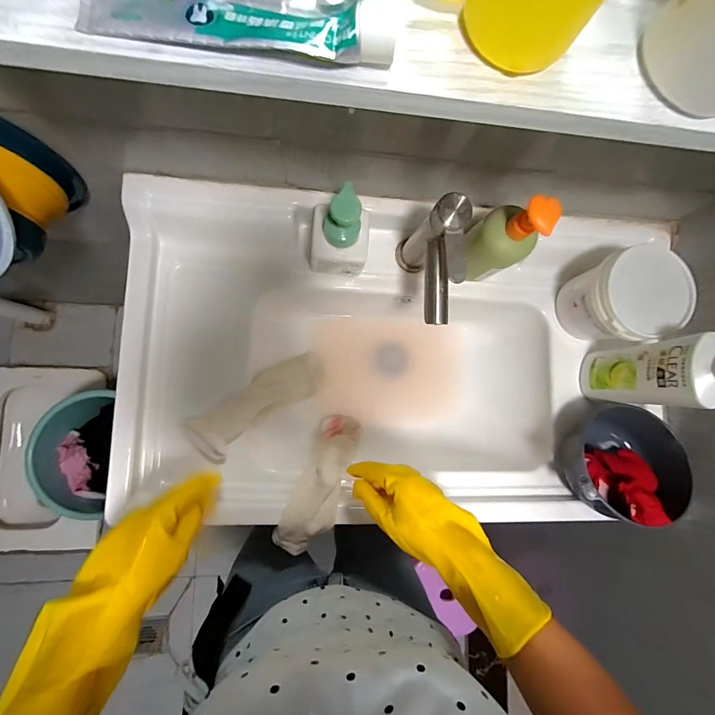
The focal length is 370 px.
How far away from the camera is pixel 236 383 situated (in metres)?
0.54

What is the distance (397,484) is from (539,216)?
0.33 meters

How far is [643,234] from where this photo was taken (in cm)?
56.9

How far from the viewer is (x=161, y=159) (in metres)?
0.47

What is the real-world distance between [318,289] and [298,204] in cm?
12.4

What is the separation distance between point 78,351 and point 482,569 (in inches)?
56.36

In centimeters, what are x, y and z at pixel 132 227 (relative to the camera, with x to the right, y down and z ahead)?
(-30.2, -17.5, 49.9)

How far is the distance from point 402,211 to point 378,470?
0.36m

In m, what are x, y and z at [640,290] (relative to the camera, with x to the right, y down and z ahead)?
(0.374, -0.089, 0.493)

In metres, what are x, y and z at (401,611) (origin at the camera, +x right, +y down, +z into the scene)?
(0.052, 0.295, 0.431)

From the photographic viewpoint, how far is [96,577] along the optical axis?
1.104 ft

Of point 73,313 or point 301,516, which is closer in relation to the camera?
point 301,516

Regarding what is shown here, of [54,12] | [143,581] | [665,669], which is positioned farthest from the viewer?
[665,669]

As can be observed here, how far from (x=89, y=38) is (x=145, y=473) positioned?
46.2 centimetres

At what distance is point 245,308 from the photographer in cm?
54.6

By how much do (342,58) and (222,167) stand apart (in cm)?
34.5

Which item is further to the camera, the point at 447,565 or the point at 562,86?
the point at 447,565

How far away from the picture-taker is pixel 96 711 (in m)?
0.31

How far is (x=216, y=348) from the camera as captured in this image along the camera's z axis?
1.767 ft

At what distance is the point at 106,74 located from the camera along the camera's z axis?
0.21 m

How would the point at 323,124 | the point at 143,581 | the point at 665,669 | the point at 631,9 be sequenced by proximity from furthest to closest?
1. the point at 665,669
2. the point at 323,124
3. the point at 143,581
4. the point at 631,9

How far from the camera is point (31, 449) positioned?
3.073ft

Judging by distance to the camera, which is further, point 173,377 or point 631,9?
point 173,377
